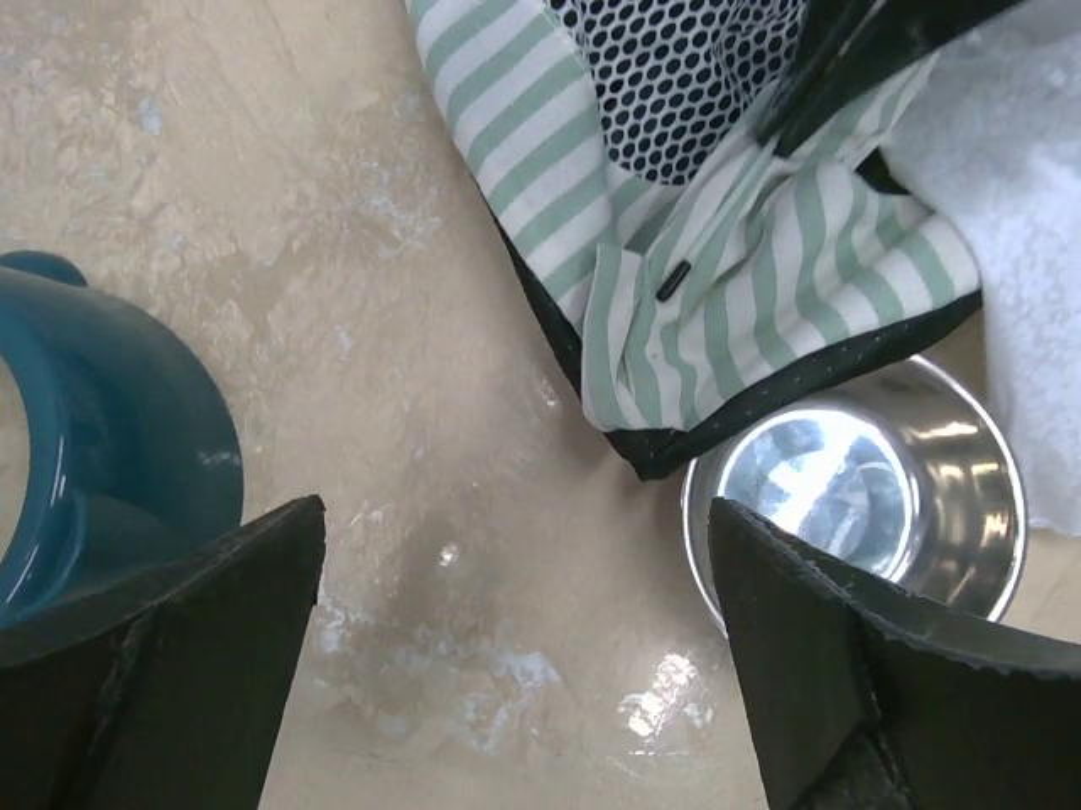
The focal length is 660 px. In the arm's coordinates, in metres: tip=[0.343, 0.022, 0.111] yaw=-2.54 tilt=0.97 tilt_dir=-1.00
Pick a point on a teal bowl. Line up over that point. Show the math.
Teal bowl: pixel (93, 439)
Spot straight below the gripper: (515, 509)
Error right in the image ≈ -0.112 m
Error up in the image ≈ 0.020 m
Image right, in the arm's axes = (cos(yaw), sin(yaw)) = (cos(-2.54), sin(-2.54)) = (-0.824, -0.566)
Image up, in the arm's axes = (-sin(yaw), cos(yaw)) = (0.566, -0.824)
Move = error right × image right + error up × image up = -0.112 × (-0.824, -0.566) + 0.020 × (0.566, -0.824) = (0.104, 0.047) m
New position = tip + move = (0.343, 0.022) + (0.104, 0.047) = (0.447, 0.069) m
Length of the move = √(0.104² + 0.047²) = 0.114 m
Lined up before the move (within 0.02 m)? 0.114 ≥ 0.02, so no
